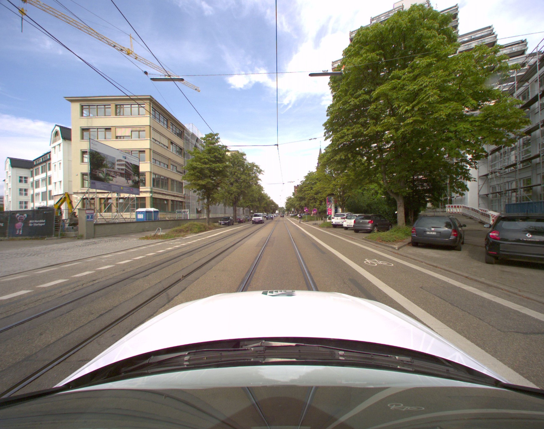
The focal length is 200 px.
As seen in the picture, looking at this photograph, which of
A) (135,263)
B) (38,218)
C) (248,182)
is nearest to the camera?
(135,263)

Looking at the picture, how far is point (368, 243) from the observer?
1055 centimetres

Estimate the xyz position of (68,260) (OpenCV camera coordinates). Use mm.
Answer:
(-7881, 1766, 7749)

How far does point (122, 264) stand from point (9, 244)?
1122 centimetres

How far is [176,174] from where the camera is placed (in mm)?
42698

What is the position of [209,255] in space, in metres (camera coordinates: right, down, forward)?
(-2.54, 1.59, 7.84)

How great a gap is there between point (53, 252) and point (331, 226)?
2137 centimetres

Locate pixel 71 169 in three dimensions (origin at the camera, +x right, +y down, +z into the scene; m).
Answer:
(-42.50, -8.92, 42.34)

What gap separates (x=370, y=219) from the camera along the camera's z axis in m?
14.9

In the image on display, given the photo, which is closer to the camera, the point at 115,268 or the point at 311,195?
the point at 115,268

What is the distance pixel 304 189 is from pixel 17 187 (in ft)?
295

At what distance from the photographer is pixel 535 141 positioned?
15.2 meters

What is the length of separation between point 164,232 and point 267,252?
14.8m

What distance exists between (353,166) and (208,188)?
1649cm

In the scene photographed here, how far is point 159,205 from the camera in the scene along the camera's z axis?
150 feet

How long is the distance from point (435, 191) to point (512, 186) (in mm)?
8511

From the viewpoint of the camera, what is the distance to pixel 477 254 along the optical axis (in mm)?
7508

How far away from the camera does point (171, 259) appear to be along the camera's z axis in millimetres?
7128

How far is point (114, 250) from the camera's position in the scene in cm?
998

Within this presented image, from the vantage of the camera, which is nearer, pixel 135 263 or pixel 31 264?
pixel 135 263

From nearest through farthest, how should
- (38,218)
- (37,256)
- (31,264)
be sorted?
(31,264), (37,256), (38,218)

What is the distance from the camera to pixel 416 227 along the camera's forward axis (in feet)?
28.8

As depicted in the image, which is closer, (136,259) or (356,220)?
(136,259)
